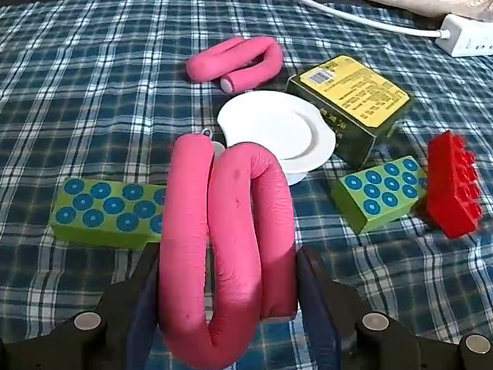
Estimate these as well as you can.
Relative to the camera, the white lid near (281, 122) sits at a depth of 20 cm.
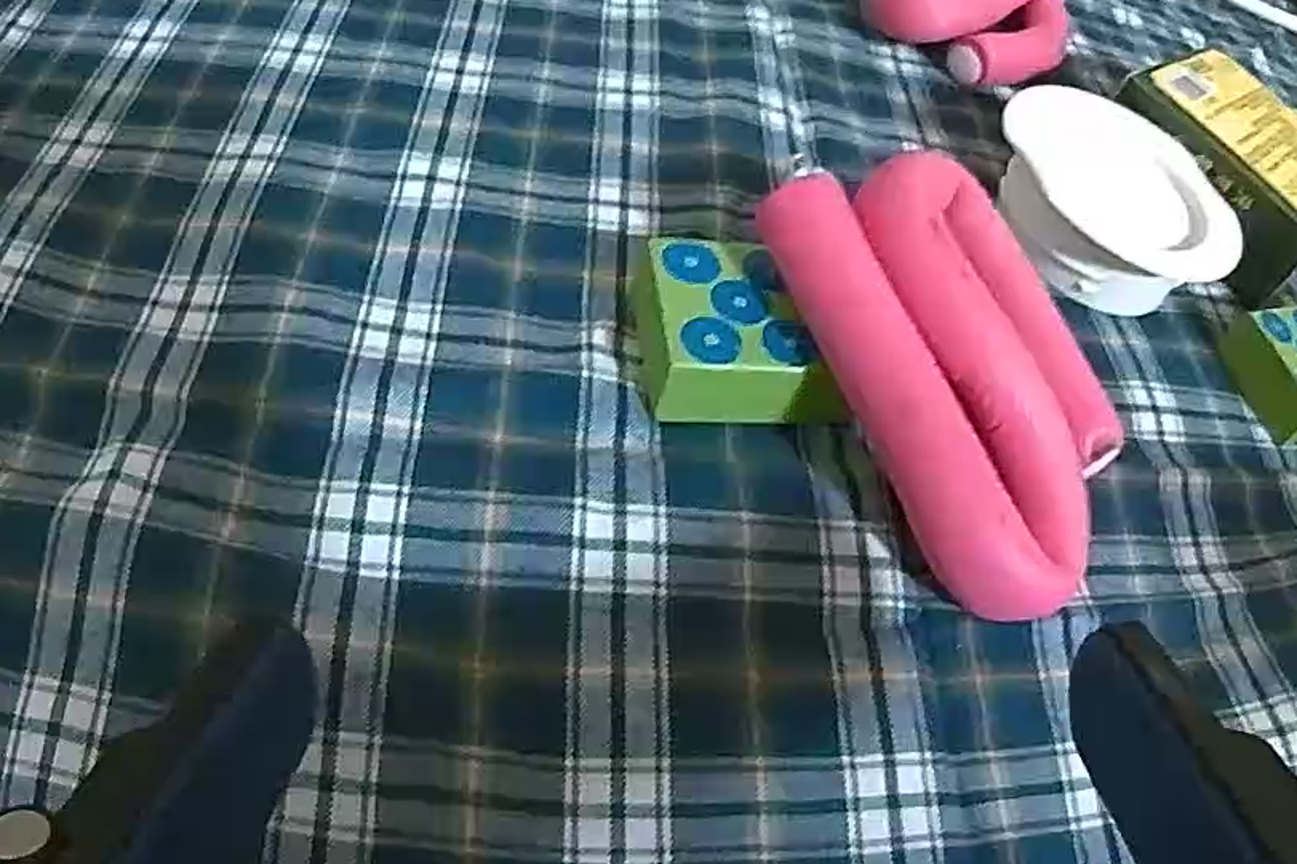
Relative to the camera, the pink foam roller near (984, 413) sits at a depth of 15 cm.
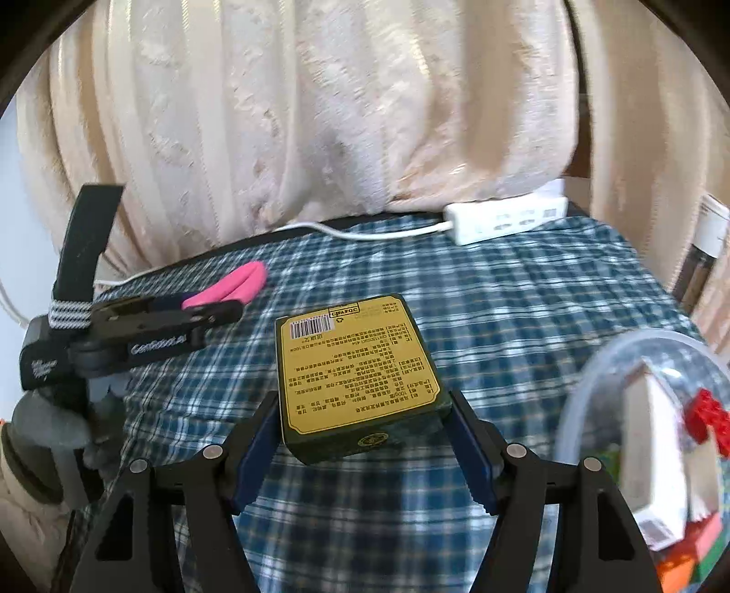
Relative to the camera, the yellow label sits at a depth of 11 cm.
